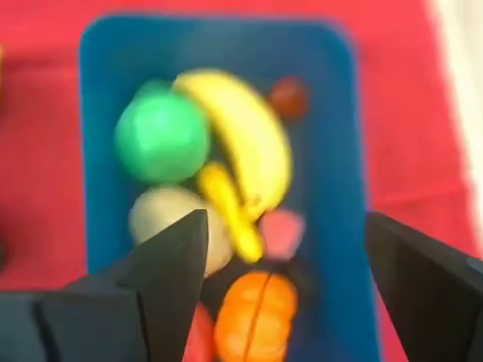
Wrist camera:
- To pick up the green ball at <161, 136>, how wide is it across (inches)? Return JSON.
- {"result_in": 2}
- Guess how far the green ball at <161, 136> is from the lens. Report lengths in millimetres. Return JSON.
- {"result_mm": 157}
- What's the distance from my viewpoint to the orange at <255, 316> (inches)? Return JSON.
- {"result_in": 6}
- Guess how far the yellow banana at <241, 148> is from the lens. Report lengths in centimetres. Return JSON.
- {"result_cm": 18}
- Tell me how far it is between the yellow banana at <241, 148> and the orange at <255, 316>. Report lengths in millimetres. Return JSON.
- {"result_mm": 88}
